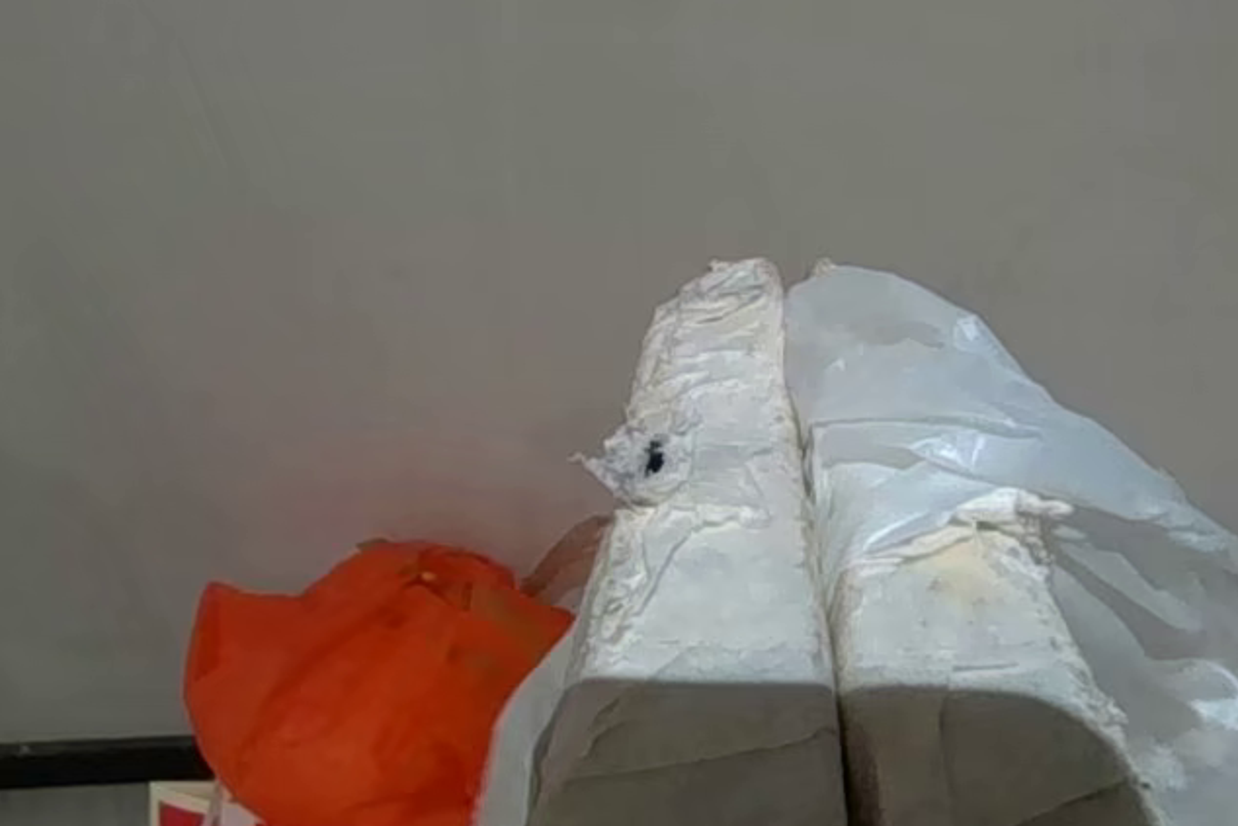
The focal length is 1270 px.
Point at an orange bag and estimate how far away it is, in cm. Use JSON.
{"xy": [350, 680], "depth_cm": 69.2}
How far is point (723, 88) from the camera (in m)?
0.633
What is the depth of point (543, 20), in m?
0.607
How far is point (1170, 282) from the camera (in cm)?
72.1
